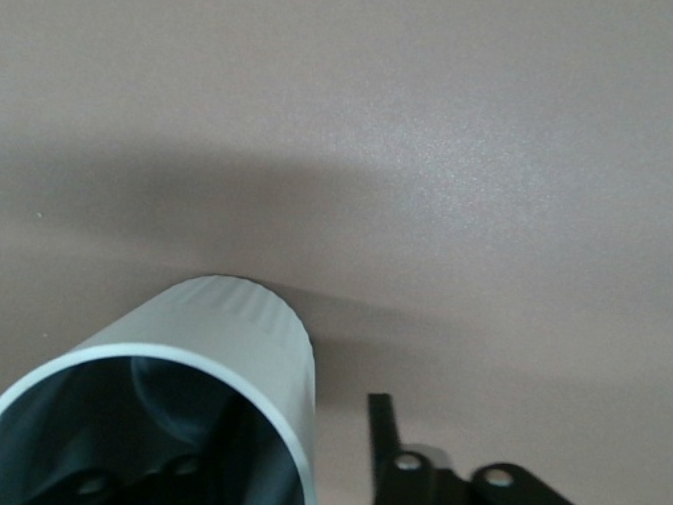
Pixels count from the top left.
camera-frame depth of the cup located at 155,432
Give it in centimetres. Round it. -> 20 cm.
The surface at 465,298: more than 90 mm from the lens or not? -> Yep.
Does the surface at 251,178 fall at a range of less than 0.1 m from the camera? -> Nope.
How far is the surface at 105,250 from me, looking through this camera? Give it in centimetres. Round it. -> I'd say 20 cm.
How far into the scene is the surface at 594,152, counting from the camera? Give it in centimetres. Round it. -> I'd estimate 20 cm.
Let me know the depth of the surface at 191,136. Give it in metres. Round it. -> Roughly 0.20 m from the viewpoint.
